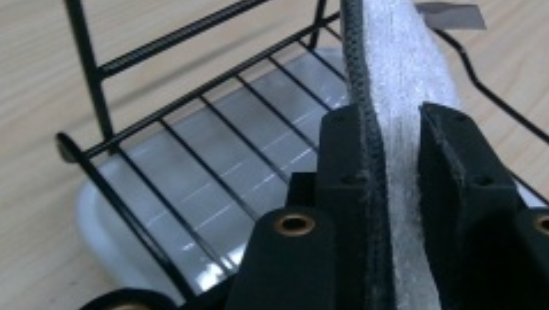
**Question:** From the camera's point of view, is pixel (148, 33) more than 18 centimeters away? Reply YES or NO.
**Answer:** YES

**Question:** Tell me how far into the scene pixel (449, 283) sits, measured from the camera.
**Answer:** around 8 centimeters

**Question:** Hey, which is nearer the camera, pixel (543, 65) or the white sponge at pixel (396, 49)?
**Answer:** the white sponge at pixel (396, 49)

